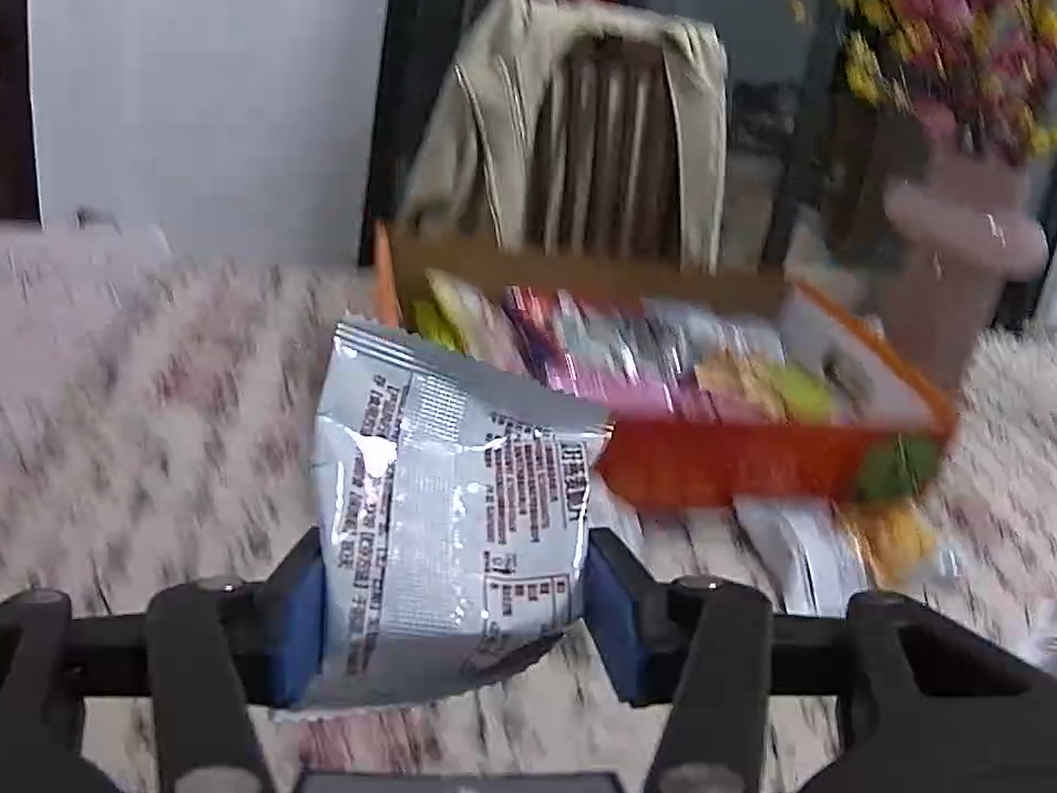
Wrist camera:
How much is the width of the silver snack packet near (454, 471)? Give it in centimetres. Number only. 4.4
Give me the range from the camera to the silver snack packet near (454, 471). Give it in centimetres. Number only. 13.6
